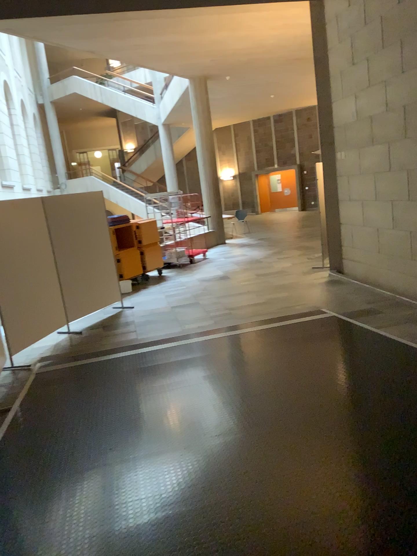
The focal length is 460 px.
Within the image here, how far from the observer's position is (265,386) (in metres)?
3.68

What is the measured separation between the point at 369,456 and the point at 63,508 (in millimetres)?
1674

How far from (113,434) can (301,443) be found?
132cm

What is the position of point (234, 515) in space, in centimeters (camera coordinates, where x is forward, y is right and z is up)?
(219, 12, -113)

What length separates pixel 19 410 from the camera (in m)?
4.09

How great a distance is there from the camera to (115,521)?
2.27 meters

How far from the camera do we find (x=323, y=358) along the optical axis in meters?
4.18

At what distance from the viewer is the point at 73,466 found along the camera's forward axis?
2.85 m

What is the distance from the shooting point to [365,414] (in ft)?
9.82

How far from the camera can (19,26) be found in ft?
10.7

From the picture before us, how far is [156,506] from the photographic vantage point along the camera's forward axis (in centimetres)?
234

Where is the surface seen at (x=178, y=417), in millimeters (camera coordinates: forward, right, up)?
(3338, -226, -1019)

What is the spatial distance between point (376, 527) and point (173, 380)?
236 cm

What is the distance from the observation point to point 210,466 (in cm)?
263

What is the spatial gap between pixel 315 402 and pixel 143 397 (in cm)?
140

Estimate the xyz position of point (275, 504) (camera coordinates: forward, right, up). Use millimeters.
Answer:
(2225, 321, -1098)
